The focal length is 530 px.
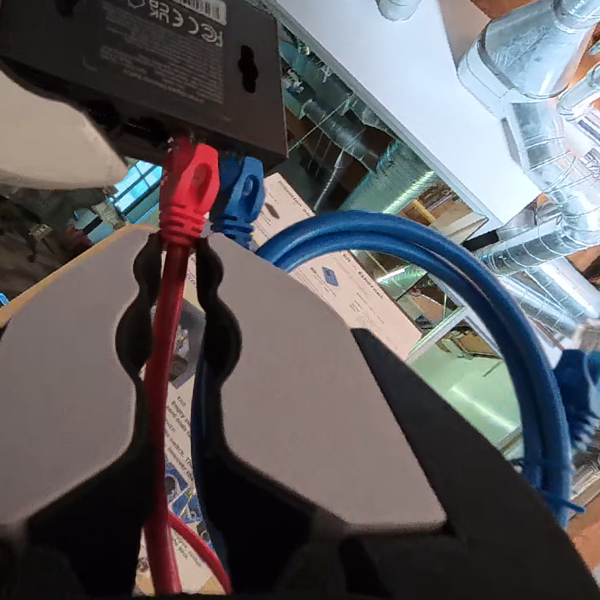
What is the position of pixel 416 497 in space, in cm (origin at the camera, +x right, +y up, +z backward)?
(1.3, -2.5, -7.4)

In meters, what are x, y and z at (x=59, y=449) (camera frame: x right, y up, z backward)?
(-0.033, -0.021, -0.069)

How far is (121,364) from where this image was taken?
0.274 feet

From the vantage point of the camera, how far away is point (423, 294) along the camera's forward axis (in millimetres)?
4753

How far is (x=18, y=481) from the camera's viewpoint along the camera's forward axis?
6.4cm

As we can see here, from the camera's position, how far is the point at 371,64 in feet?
9.851

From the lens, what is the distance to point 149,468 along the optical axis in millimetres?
77

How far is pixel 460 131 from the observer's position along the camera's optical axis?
3026 millimetres

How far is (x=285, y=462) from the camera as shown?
0.243 feet

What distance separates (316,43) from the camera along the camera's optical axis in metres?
2.993

